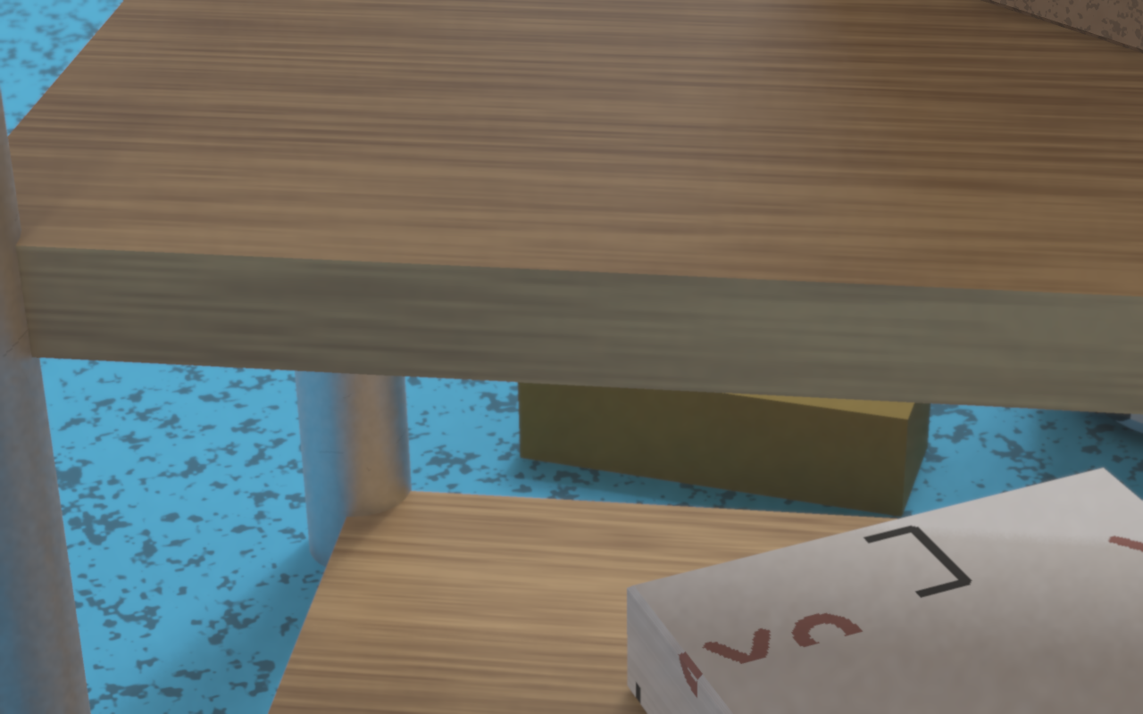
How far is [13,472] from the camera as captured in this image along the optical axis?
0.233 m

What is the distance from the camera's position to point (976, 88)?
0.840 ft

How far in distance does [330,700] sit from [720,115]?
0.158m

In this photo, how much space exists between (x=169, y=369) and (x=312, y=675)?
0.436 ft

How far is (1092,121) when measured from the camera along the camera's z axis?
24.8 centimetres

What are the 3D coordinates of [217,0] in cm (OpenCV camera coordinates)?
(-4.3, -4.3, 28.4)

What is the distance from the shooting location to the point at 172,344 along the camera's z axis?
0.751ft

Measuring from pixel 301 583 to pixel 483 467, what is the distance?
5.1 centimetres

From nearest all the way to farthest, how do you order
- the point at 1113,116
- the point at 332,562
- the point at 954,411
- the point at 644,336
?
the point at 644,336 → the point at 1113,116 → the point at 332,562 → the point at 954,411

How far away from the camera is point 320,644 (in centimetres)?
38.9

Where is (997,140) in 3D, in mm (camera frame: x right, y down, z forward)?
(44, -22, 244)

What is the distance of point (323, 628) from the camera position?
1.290 ft

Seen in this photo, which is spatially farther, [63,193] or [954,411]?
[954,411]

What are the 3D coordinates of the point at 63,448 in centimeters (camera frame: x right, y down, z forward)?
(-10.1, 1.8, 47.0)

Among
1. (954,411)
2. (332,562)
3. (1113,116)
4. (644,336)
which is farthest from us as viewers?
(954,411)

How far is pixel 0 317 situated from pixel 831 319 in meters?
0.079

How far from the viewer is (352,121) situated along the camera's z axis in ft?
0.823

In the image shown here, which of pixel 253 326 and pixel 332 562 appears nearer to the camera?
pixel 253 326

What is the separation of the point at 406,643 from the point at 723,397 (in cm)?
8.7

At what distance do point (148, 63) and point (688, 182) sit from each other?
69mm

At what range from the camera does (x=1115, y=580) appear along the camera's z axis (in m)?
0.365

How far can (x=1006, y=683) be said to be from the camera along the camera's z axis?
1.125 feet
